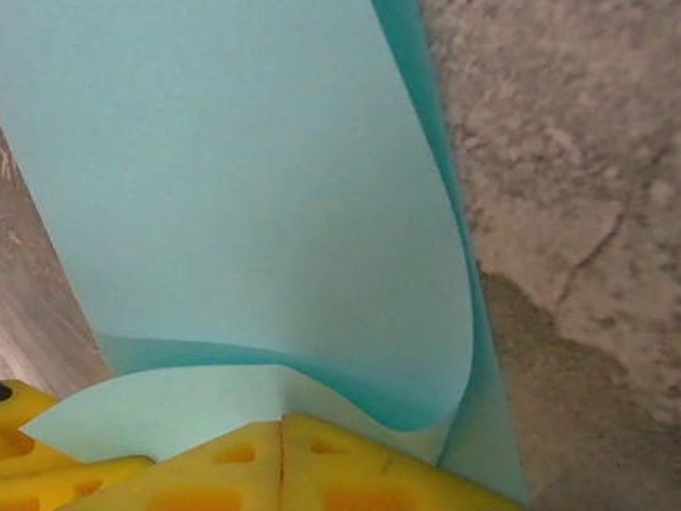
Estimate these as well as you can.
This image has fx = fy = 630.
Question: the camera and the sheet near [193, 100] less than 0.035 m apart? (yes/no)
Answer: No.

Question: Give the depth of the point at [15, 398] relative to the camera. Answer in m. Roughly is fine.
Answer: It's roughly 0.14 m from the lens.

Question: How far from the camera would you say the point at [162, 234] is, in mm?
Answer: Maybe 104 mm.

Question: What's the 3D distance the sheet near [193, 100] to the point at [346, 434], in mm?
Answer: It's about 50 mm.

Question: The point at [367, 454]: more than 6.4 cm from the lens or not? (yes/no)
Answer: Yes.

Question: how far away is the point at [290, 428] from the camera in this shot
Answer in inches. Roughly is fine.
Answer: Estimated at 3 in.

